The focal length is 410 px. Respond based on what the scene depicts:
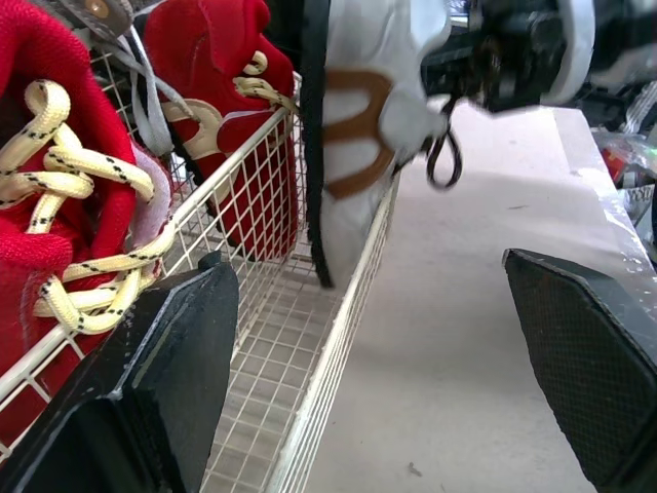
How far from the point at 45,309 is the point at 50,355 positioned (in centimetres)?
1.3

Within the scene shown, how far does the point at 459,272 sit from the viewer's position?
32.9cm

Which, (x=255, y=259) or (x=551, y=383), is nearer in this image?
(x=551, y=383)

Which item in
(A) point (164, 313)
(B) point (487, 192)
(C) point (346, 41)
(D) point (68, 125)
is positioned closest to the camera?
(A) point (164, 313)

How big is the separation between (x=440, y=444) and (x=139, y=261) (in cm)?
19.0

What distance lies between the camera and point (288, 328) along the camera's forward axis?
0.275m

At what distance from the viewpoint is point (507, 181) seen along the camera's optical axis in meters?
0.441

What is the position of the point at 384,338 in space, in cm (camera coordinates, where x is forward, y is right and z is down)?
(27.7, 3.7, 6.6)

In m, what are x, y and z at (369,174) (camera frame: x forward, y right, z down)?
(0.199, 0.019, -0.033)

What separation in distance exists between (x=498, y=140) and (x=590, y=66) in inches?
12.80

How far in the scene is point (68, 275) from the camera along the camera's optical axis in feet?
0.360

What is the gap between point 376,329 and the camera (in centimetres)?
28.4

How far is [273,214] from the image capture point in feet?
0.851

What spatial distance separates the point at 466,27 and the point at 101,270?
7.59 inches

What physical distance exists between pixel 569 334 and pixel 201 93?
0.178 meters

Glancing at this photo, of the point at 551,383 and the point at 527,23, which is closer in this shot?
the point at 551,383

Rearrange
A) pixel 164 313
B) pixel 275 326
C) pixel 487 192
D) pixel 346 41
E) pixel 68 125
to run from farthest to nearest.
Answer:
pixel 487 192 > pixel 275 326 > pixel 346 41 > pixel 68 125 > pixel 164 313

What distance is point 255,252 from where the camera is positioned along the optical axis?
276mm

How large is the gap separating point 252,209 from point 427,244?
6.91 inches

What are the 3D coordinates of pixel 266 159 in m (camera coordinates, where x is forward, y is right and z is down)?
(0.225, -0.035, -0.046)

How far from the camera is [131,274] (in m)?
0.115

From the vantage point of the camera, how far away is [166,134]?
185mm

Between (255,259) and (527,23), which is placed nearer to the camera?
(527,23)
